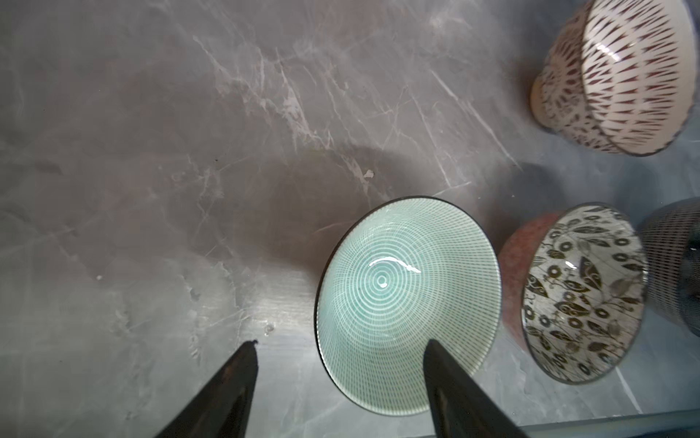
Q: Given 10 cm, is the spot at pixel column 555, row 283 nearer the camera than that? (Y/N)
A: N
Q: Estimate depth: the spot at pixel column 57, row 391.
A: 14.3 cm
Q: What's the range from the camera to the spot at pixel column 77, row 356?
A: 14.4 cm
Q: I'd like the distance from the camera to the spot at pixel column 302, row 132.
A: 16.8 cm
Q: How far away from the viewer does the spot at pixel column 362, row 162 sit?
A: 18.0 cm
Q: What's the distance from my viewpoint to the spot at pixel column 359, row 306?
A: 17.4 cm
